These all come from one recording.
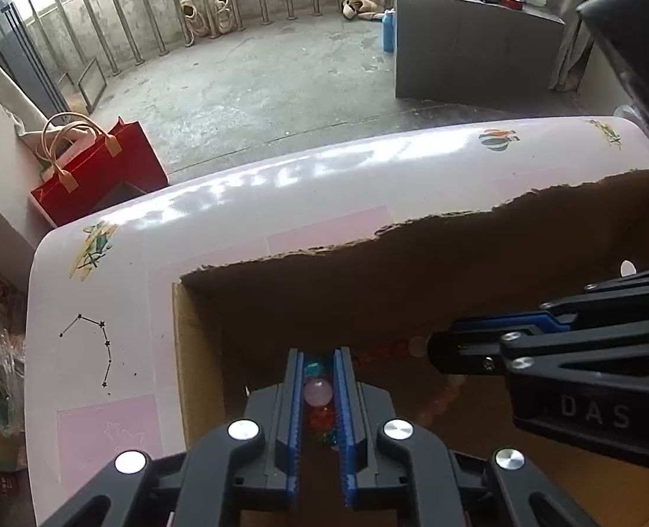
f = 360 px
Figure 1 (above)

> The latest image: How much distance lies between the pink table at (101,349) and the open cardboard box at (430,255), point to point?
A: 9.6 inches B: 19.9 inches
A: 9.6 inches
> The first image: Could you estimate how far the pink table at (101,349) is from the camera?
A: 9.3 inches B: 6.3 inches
A: 9.3 inches
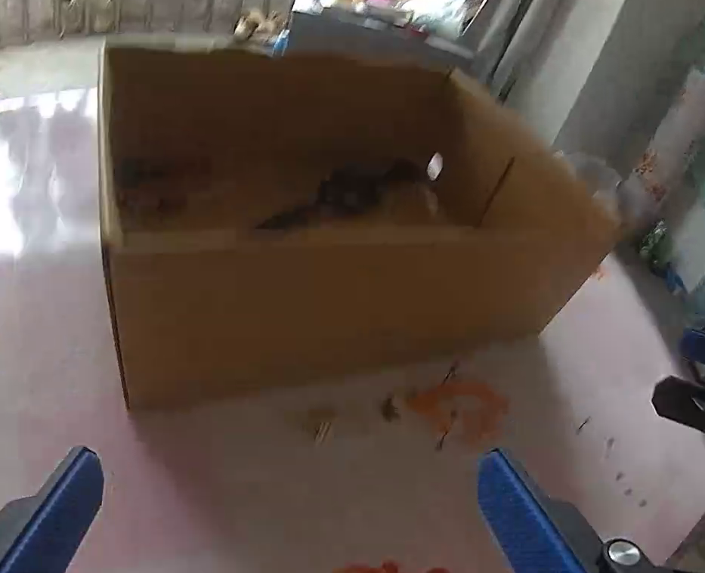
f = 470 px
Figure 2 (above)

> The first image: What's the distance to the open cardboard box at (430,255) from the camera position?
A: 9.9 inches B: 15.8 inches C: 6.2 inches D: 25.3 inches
C: 6.2 inches
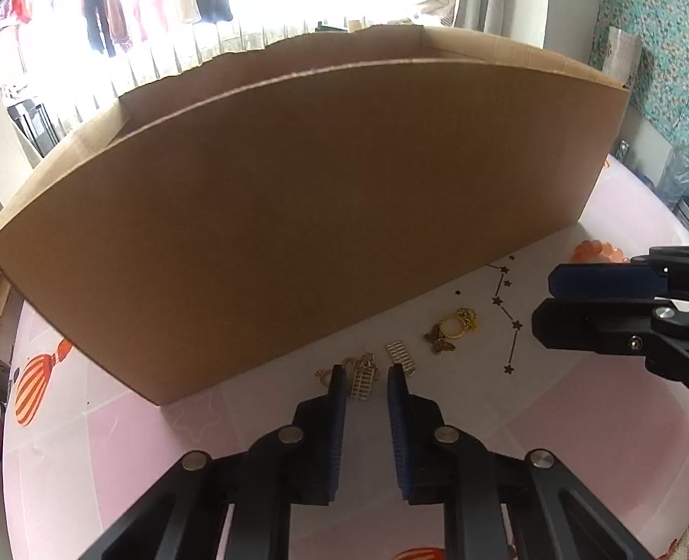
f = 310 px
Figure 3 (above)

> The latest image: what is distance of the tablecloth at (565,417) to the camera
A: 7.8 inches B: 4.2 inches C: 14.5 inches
B: 4.2 inches
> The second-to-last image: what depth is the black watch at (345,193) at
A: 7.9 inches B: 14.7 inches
B: 14.7 inches
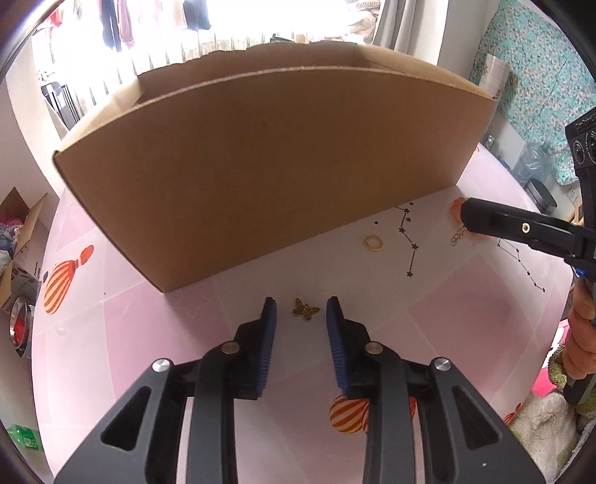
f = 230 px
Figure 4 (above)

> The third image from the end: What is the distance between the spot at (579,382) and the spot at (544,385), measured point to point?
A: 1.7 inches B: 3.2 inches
A: 1.7 inches
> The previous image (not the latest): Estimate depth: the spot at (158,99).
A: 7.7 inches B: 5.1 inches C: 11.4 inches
A: 7.7 inches
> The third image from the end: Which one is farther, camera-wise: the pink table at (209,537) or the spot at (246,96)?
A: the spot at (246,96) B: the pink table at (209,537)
A: the spot at (246,96)
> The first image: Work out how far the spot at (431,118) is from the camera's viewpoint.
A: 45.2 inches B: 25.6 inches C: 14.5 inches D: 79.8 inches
A: 45.2 inches
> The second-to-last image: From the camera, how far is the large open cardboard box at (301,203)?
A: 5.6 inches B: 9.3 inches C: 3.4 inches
C: 3.4 inches
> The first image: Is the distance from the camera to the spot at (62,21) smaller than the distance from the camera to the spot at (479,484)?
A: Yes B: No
B: No
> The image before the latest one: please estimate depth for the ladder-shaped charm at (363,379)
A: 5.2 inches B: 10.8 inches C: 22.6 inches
A: 5.2 inches
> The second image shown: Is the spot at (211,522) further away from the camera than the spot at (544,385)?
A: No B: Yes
A: No
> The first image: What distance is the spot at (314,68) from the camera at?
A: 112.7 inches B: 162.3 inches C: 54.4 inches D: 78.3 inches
C: 54.4 inches
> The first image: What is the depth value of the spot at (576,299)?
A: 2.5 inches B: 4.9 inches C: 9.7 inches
B: 4.9 inches
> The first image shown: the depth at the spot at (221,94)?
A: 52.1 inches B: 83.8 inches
A: 52.1 inches
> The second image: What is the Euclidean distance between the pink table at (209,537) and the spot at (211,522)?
0.3 inches
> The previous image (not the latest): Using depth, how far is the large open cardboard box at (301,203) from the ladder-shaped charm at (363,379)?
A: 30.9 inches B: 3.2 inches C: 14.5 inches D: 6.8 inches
B: 3.2 inches
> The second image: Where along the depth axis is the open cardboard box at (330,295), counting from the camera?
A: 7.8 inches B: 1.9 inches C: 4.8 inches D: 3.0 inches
A: 7.8 inches
